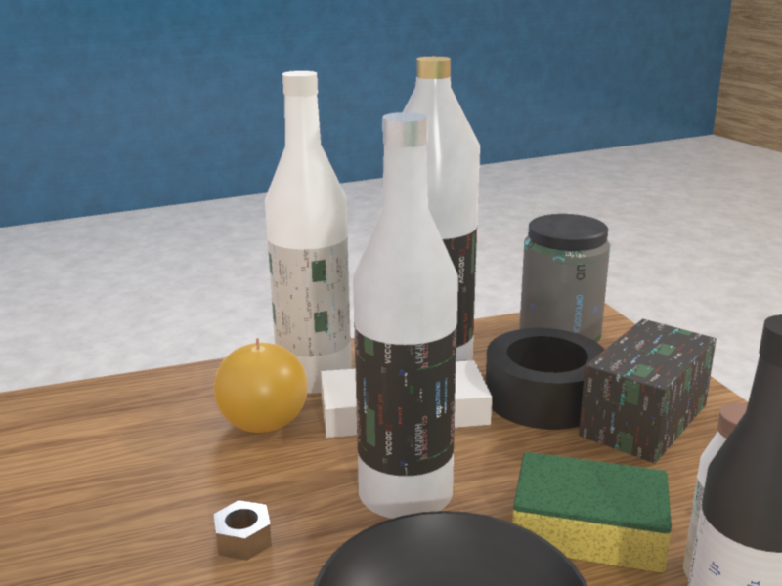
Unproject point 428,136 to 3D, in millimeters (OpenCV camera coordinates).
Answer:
(33, -139, 747)

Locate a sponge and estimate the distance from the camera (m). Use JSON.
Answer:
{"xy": [596, 510], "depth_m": 0.591}

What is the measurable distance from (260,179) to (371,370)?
3327mm

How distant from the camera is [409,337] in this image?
1.922ft

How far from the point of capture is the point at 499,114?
13.943ft

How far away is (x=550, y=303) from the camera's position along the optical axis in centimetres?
88.0

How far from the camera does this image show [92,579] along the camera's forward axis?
0.589 metres

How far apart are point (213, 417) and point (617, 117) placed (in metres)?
4.172

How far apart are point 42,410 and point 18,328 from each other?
191.6 centimetres

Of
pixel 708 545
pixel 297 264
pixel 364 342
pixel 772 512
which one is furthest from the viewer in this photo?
pixel 297 264

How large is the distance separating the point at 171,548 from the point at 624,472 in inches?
13.40

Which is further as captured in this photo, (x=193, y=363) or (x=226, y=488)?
(x=193, y=363)

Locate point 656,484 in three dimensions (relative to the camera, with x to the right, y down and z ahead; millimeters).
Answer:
(194, 141, 618)

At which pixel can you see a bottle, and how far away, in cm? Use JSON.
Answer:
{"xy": [308, 242], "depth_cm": 76.6}

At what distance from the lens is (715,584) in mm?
465

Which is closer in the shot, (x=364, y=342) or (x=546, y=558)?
(x=546, y=558)

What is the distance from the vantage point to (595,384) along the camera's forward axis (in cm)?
72.3

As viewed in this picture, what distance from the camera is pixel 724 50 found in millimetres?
4725

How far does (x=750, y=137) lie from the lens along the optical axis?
15.317ft
